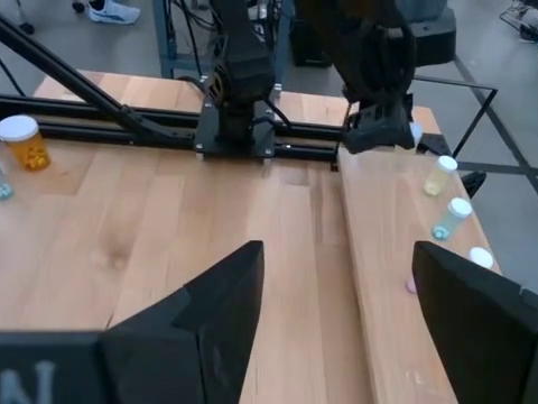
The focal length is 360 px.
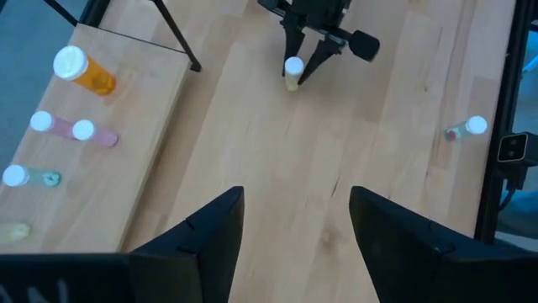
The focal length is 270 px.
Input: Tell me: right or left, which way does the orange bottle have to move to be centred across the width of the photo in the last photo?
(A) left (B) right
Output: (B) right
